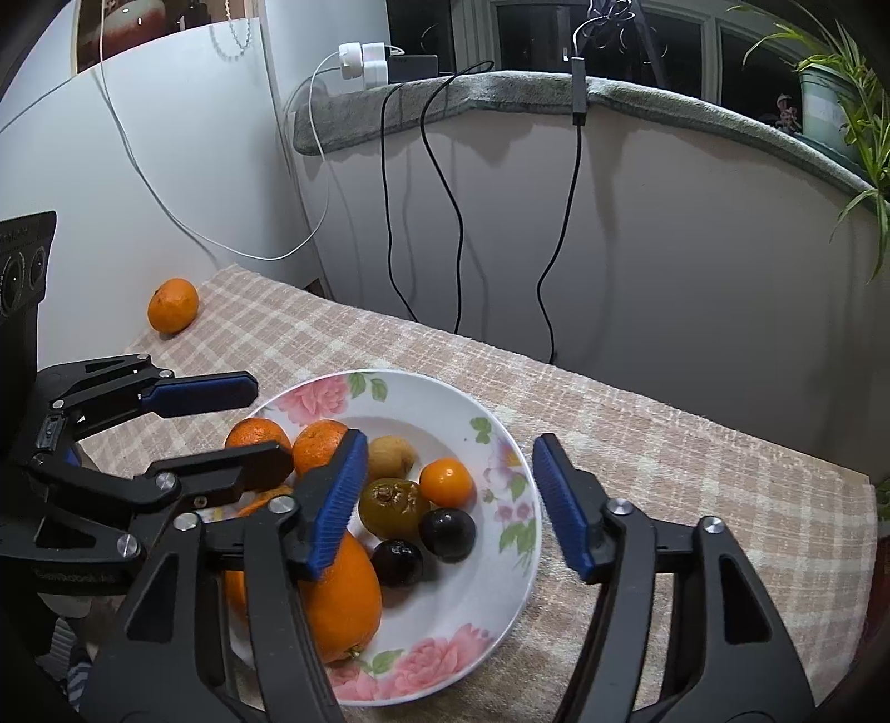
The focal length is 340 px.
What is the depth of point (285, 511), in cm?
7.0
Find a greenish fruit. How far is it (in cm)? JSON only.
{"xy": [392, 506], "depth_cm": 13.5}
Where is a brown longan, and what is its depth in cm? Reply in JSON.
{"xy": [391, 455], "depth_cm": 16.1}
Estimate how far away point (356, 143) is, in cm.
37.5
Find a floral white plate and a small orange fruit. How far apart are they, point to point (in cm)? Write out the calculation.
Floral white plate: at (501, 562), depth ≈ 11.9 cm
Small orange fruit: at (446, 481), depth ≈ 14.0 cm
Gap in the image plane ≈ 3.7 cm
Depth gap = 14.0 - 11.9 = 2.1 cm
Distance = √(gap in the image plane² + depth gap²) = √(3.7² + 2.1²) = 4.3 cm
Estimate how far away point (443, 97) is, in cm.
28.5
